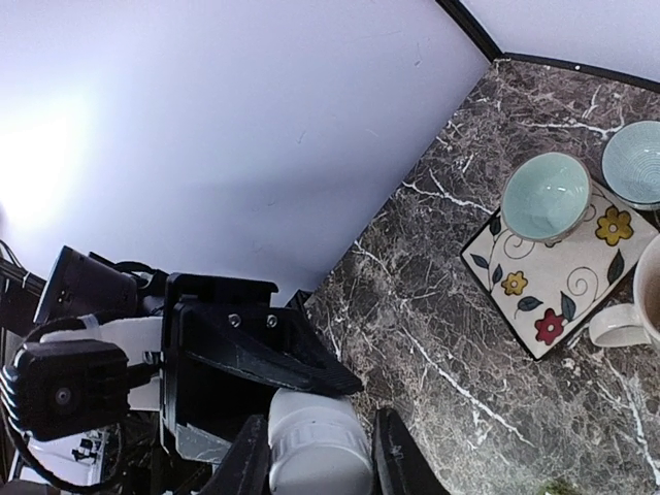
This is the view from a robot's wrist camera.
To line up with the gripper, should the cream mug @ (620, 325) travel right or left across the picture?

left

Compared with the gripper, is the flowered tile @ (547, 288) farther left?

no

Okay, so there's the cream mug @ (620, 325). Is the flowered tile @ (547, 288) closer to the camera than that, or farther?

farther

